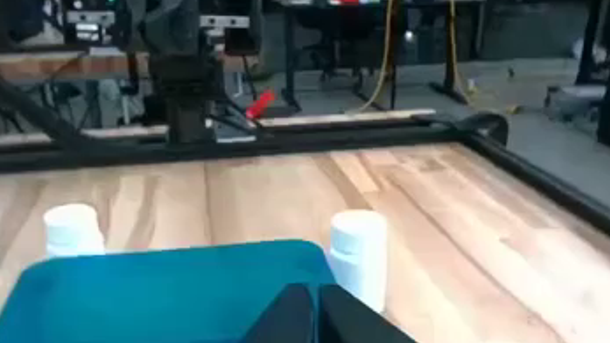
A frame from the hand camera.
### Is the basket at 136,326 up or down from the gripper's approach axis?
Down

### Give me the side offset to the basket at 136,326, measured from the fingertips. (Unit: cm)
Left by 9.0 centimeters

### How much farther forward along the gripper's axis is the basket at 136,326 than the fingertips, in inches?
About 7.7 inches

